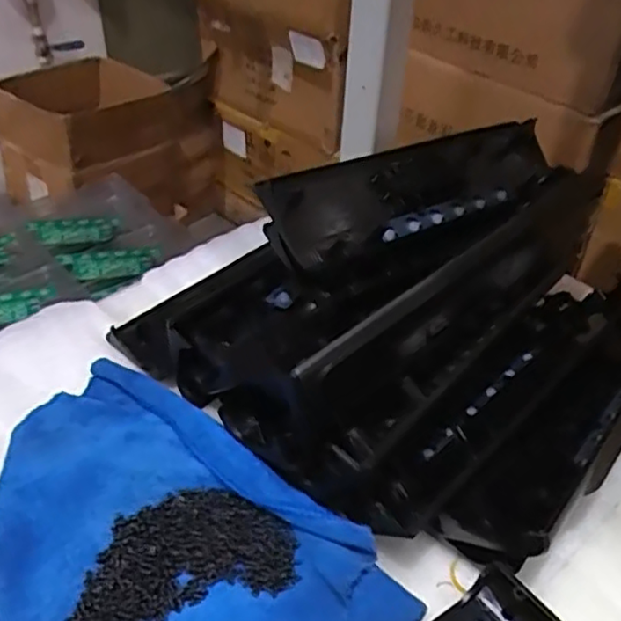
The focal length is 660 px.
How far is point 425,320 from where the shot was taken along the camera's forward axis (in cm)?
34.6

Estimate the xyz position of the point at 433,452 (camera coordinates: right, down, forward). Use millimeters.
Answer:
(72, 83, 385)

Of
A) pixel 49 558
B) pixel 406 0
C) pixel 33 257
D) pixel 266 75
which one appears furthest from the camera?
pixel 266 75

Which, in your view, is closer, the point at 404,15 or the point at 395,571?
the point at 395,571

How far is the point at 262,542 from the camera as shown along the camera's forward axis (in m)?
0.34

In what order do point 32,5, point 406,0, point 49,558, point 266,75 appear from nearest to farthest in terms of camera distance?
point 49,558
point 406,0
point 32,5
point 266,75

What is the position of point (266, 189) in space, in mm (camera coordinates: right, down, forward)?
(-25, -68, 369)

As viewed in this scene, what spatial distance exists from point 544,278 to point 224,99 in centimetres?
142.5

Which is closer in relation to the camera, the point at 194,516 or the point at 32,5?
the point at 194,516

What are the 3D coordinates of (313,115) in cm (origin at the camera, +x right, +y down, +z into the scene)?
(0.8, -47.6, 160.6)

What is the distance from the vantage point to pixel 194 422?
0.39m

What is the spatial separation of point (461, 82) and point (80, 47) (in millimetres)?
908

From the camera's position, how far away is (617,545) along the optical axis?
361 millimetres

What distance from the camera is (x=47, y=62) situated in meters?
1.49

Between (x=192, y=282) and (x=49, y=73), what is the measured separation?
4.148ft

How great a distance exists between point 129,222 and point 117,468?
1.974 ft

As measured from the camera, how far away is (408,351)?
1.143 ft

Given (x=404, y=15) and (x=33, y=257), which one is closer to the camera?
(x=404, y=15)

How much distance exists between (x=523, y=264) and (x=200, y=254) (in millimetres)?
260

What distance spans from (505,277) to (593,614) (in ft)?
0.60

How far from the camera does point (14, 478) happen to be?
0.35 metres

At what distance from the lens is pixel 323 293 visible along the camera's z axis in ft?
1.18

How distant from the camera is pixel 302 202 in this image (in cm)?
38.7
